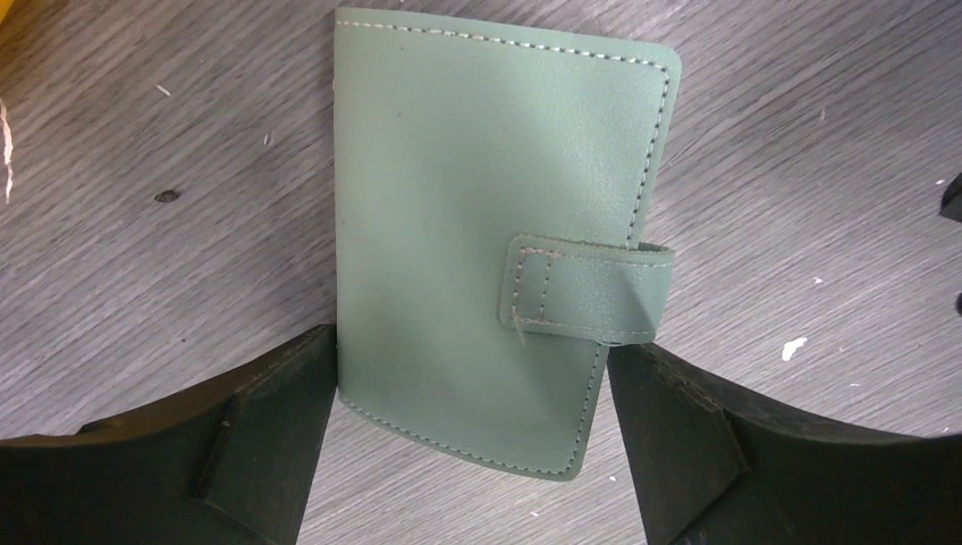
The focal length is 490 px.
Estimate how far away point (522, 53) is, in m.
0.096
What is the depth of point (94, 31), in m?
0.109
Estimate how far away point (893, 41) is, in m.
0.131
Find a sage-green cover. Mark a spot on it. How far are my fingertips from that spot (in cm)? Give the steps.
Where the fingertips would meet: at (470, 334), depth ≈ 14.9 cm
Sage-green cover: at (503, 119), depth ≈ 10.0 cm
Ahead = object depth - fingertip depth = 10.0 - 14.9 = -4.9 cm
Right of the fingertips ≈ 0.8 cm
Down from the fingertips ≈ -5.0 cm
Straight-line distance = √(ahead² + right² + down²) = √((-4.9)² + 0.8² + (-5.0)²) = 7.0 cm
